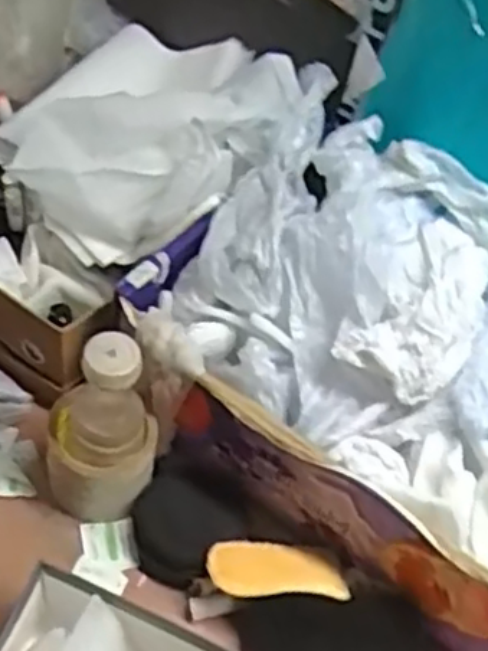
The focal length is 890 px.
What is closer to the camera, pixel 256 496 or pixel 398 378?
pixel 398 378

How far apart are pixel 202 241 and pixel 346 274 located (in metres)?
0.132

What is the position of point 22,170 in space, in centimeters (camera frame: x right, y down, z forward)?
(-17.6, -12.1, 70.0)

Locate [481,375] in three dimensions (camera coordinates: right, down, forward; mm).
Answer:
(173, 39, 675)

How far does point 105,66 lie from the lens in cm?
87.8

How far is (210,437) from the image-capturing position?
2.409 ft

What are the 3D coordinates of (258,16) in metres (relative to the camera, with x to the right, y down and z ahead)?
(0.011, -0.288, 0.870)

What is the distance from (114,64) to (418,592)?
0.565m

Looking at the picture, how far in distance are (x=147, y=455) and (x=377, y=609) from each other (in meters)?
0.216

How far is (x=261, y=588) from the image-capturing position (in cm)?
65.5

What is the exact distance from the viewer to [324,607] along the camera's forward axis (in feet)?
2.251

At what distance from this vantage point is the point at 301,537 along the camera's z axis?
2.382 feet

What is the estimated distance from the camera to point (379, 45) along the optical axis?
0.809 metres

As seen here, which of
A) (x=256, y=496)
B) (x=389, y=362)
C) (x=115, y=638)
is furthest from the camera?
(x=256, y=496)

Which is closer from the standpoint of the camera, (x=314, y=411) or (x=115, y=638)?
(x=115, y=638)

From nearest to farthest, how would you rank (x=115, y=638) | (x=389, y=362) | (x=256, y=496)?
(x=115, y=638), (x=389, y=362), (x=256, y=496)

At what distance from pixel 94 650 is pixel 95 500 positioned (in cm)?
14.6

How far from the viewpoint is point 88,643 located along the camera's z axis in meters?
0.584

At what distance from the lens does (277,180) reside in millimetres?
724

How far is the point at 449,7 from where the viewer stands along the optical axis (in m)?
0.741

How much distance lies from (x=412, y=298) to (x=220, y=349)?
151mm

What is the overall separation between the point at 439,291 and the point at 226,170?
0.201m
